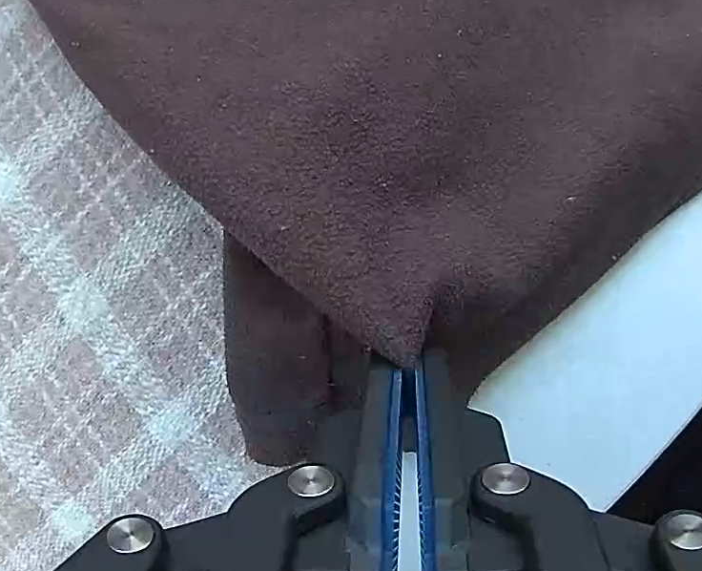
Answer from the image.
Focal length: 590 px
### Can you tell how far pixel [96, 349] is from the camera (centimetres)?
17

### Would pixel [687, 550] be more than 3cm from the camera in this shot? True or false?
true

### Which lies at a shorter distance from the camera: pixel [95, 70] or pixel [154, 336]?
pixel [95, 70]

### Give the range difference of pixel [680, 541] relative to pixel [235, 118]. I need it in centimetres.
-7

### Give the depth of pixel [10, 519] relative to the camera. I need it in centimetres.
17

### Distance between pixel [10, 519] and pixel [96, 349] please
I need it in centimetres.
8

